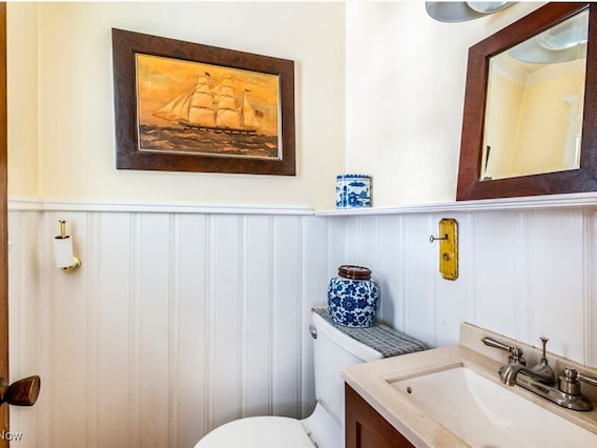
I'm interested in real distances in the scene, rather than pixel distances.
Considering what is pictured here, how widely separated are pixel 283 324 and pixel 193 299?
1.29ft

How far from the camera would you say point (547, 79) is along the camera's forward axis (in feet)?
2.22

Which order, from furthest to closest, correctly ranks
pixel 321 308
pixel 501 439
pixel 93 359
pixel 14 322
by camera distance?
pixel 321 308, pixel 93 359, pixel 14 322, pixel 501 439

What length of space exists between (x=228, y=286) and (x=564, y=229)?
108 centimetres

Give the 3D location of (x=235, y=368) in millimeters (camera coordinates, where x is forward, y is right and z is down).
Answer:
(1259, -258, 598)

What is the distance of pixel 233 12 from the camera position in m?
1.27

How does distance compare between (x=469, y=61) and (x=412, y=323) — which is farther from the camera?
(x=412, y=323)

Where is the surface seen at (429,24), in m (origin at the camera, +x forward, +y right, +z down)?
(1.01, 0.43, -0.66)

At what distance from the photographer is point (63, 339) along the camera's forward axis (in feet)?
3.49

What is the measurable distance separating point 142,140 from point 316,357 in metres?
1.06

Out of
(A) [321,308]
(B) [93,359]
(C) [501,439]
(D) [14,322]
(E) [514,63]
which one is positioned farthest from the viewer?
(A) [321,308]

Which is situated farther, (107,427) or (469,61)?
(107,427)

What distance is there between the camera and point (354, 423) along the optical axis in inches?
28.4

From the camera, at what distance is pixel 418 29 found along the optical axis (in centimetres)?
105

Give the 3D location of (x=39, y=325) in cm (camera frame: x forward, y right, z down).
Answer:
(103, -87, 34)

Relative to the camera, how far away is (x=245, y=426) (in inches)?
42.6

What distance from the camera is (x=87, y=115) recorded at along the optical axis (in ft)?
3.58

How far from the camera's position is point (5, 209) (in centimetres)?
55

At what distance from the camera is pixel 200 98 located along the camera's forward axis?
1203 millimetres

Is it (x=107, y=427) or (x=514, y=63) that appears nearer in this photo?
(x=514, y=63)

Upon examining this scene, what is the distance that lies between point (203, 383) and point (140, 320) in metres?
0.35

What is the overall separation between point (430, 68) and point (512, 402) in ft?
3.16

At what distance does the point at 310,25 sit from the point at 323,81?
0.82ft
